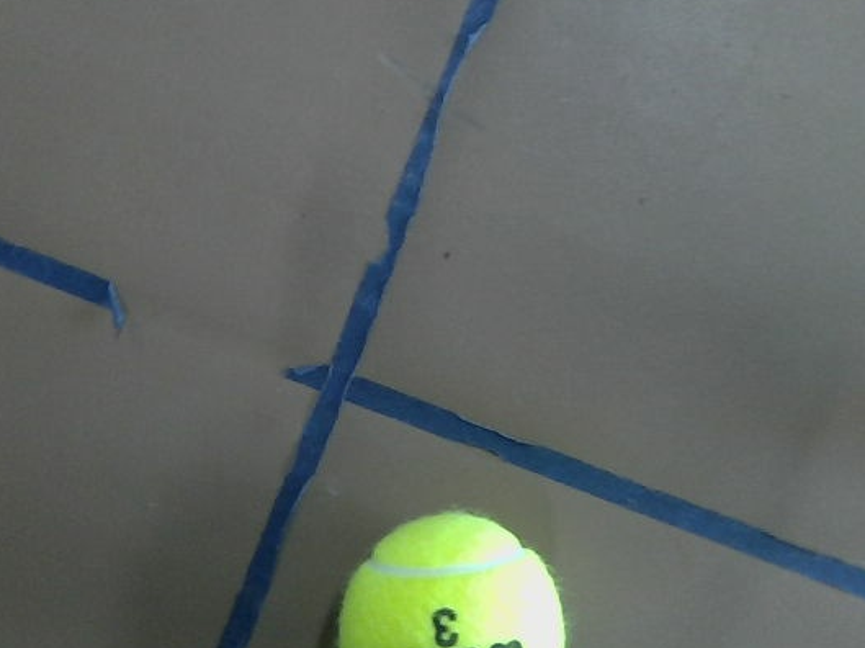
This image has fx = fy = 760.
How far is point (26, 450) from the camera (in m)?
0.278
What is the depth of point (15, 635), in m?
0.274
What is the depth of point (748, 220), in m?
0.277
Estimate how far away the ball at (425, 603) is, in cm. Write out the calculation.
Physical size ≈ 6.5 cm
Edge pixels: (342, 603), (560, 603)
Size in pixels = 560 - 342 = 218 px
Depth = focal length · physical size / size in pixels = 760 · 6.5 / 218 = 22.7 cm
